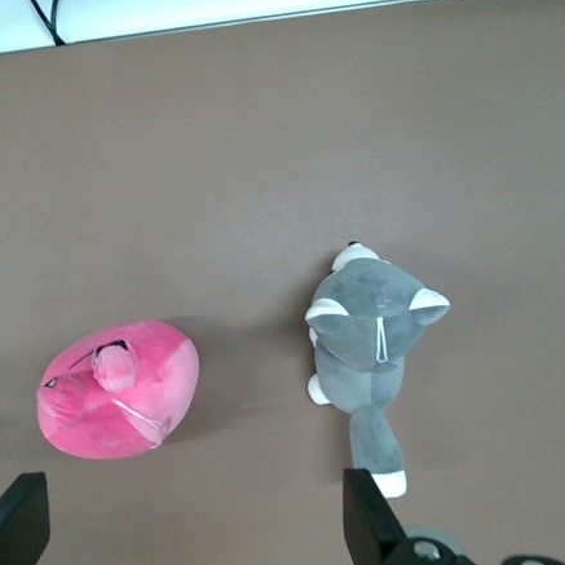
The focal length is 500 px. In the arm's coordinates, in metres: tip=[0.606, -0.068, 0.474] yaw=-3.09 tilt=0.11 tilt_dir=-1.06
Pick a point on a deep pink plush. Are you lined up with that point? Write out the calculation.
Deep pink plush: at (120, 388)
Spot straight below the gripper: (236, 337)
Gap right in the image ≈ -0.104 m
Gap up in the image ≈ -0.030 m
Image right, in the arm's axes = (cos(yaw), sin(yaw)) = (cos(-3.09), sin(-3.09)) = (-0.999, -0.052)
Image up, in the arm's axes = (-sin(yaw), cos(yaw)) = (0.052, -0.999)
Move = gap right × image right + gap up × image up = -0.104 × (-0.999, -0.052) + (-0.030) × (0.052, -0.999) = (0.102, 0.035) m
Target = tip + move = (0.606, -0.068) + (0.102, 0.035) = (0.708, -0.033) m
Distance to move = √(0.102² + 0.035²) = 0.108 m
Lined up (within 0.02 m)? 0.108 ≥ 0.02, so no
